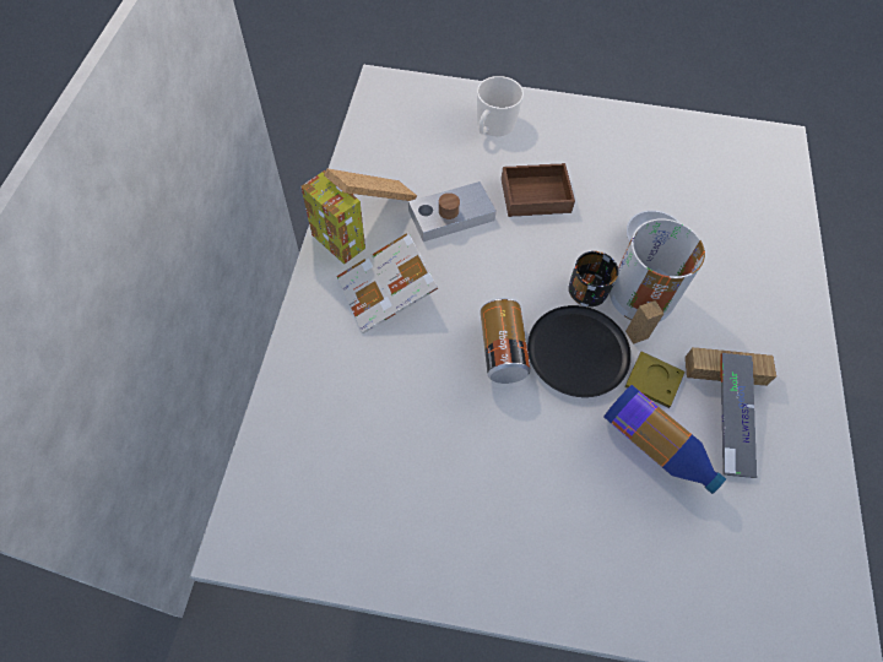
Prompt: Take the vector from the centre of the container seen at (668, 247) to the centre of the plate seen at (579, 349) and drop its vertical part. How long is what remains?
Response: About 16.6 cm

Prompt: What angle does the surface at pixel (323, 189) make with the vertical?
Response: About 90 deg

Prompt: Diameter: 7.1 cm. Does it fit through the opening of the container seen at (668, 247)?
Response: Yes

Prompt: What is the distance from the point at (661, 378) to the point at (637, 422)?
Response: About 13.1 cm

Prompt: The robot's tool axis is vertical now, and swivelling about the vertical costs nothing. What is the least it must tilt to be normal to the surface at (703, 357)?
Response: About 0 deg

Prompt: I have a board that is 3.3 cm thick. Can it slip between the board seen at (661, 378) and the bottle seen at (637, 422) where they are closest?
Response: No

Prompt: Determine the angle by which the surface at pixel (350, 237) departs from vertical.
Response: About 0 deg

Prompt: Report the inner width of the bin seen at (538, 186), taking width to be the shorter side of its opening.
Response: About 8.3 cm

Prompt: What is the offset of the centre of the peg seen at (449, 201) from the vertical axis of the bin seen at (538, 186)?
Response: About 17.6 cm

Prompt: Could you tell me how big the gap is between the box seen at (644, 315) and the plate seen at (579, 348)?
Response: About 0.9 cm

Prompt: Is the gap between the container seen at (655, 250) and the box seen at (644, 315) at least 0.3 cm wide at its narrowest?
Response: Yes

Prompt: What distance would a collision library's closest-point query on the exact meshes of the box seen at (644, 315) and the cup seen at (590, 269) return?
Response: About 6.1 cm

